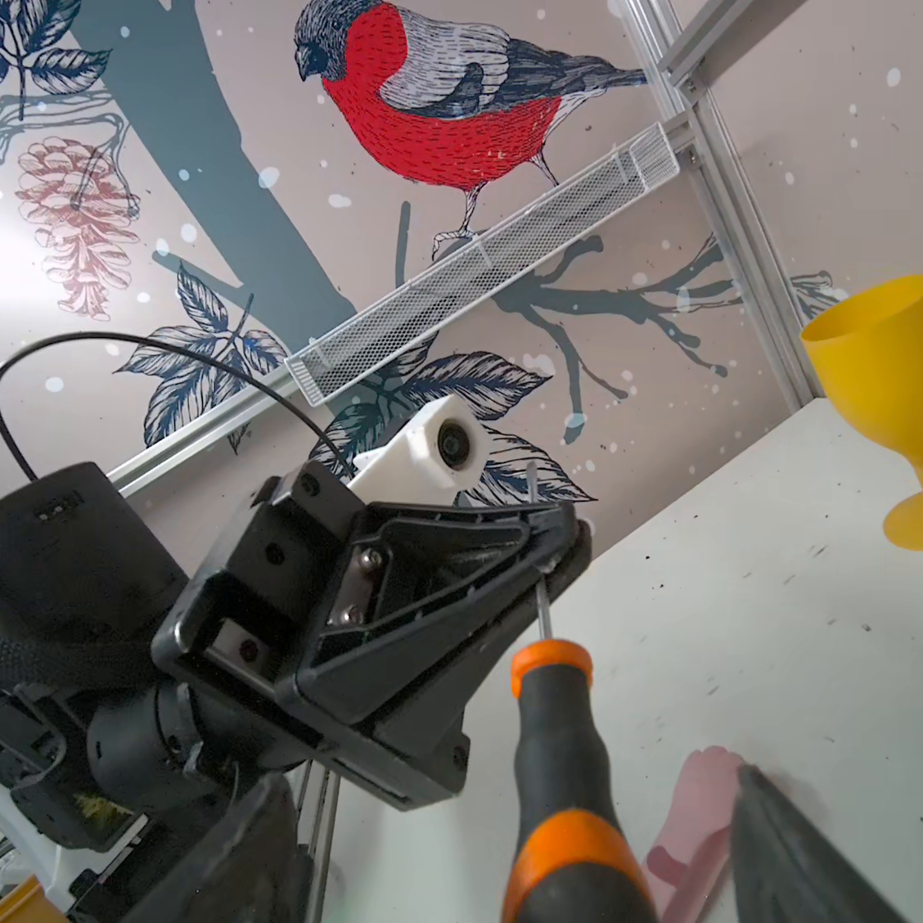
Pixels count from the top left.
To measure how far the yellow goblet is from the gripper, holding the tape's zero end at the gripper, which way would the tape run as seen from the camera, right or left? right
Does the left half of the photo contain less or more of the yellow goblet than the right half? less
